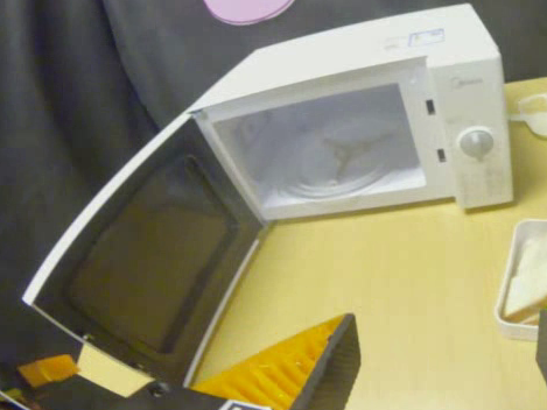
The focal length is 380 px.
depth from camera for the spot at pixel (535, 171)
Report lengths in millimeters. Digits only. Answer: 446
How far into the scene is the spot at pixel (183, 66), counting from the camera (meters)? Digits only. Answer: 0.87
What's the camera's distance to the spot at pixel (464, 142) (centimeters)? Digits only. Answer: 38
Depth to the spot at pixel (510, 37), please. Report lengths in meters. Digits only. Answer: 0.57
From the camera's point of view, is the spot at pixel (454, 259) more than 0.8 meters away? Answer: no
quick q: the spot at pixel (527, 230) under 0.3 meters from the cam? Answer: no
